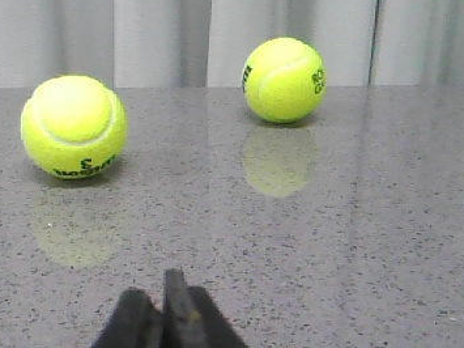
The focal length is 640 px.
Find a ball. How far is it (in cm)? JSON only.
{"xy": [72, 124], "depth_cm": 39.9}
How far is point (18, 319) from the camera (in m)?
0.29
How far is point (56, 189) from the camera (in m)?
0.43
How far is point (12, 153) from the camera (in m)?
0.50
